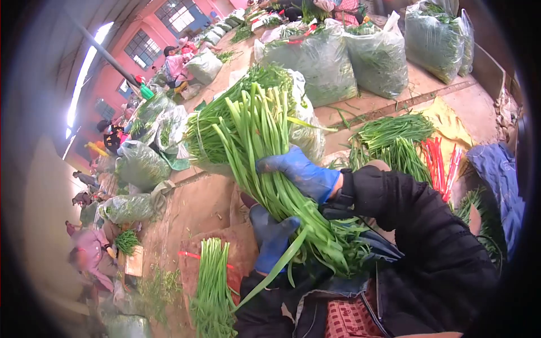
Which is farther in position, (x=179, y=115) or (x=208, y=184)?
(x=179, y=115)

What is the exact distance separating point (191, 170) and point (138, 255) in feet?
3.747

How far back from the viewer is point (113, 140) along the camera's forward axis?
1.694 meters

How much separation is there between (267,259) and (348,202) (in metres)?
0.175

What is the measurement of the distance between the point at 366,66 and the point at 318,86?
0.371 m

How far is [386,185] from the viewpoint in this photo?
22.8 centimetres

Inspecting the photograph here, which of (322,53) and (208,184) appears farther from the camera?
(208,184)

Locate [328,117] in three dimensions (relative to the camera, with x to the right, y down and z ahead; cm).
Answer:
(42.4, -28.6, 110.2)

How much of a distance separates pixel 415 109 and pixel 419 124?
179 mm

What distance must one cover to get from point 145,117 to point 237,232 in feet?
8.243

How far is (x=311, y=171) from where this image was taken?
275 mm

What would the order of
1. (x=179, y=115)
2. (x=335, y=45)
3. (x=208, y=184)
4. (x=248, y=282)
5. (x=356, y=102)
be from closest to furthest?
(x=248, y=282), (x=335, y=45), (x=356, y=102), (x=208, y=184), (x=179, y=115)

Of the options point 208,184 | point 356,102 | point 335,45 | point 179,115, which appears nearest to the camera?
point 335,45

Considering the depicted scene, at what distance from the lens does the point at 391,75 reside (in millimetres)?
807

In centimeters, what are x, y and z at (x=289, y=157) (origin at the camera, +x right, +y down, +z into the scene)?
(3.9, -0.2, 28.1)

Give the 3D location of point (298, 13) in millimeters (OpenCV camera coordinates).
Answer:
(477, -2164, 1856)

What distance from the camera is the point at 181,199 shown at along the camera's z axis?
1388mm

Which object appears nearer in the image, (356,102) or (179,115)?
(356,102)

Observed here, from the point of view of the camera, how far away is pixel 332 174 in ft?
0.881

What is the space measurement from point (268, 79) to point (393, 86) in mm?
931

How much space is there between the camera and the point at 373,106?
0.995m

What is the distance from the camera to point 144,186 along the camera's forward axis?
4.513ft

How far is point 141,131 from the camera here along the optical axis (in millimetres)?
2052
